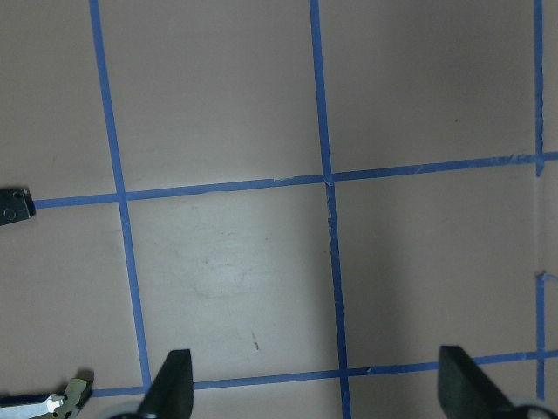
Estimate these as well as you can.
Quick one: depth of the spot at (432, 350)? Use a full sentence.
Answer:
From the lens, the spot at (432, 350) is about 491 millimetres away.
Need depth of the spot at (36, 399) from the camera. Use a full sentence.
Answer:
The depth at the spot at (36, 399) is 493 millimetres.
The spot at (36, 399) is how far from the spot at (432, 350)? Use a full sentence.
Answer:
The distance separating the spot at (432, 350) and the spot at (36, 399) is roughly 488 millimetres.
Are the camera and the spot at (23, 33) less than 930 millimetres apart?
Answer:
Yes
